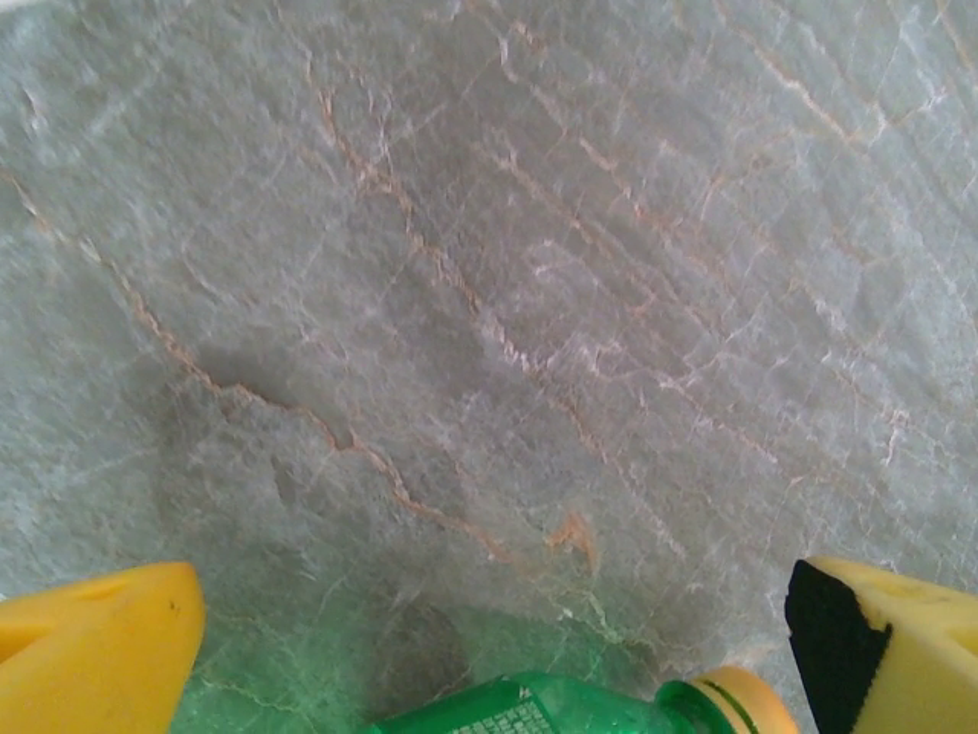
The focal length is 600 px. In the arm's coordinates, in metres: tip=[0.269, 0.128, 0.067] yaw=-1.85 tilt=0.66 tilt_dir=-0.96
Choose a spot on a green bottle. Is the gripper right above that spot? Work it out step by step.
Green bottle: at (728, 702)
Where the gripper would land: (387, 523)
Offset right in the image ≈ 0.074 m
Offset up in the image ≈ -0.043 m
Image right, in the arm's axes = (cos(yaw), sin(yaw)) = (cos(-1.85), sin(-1.85)) = (-0.276, -0.961)
Image up, in the arm's axes = (-sin(yaw), cos(yaw)) = (0.961, -0.276)
Move = offset right × image right + offset up × image up = 0.074 × (-0.276, -0.961) + (-0.043) × (0.961, -0.276) = (-0.062, -0.059) m
New position = tip + move = (0.269, 0.128) + (-0.062, -0.059) = (0.207, 0.069) m
Length of the move = √((-0.062)² + (-0.059)²) = 0.086 m
Lined up (within 0.02 m)? 0.086 ≥ 0.02, so no
